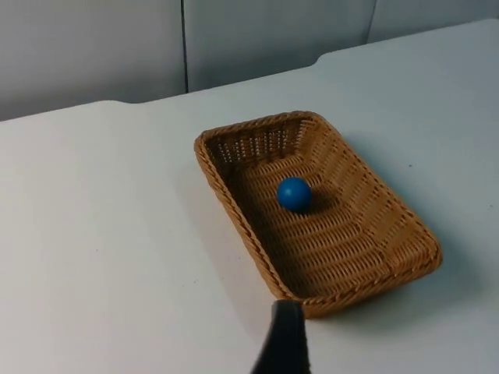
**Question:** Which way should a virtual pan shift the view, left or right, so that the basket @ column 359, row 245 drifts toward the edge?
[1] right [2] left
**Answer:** 2

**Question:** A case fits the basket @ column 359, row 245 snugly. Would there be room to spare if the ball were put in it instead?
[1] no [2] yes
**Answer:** 2

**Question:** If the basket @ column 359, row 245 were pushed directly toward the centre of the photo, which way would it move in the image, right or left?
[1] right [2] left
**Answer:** 2

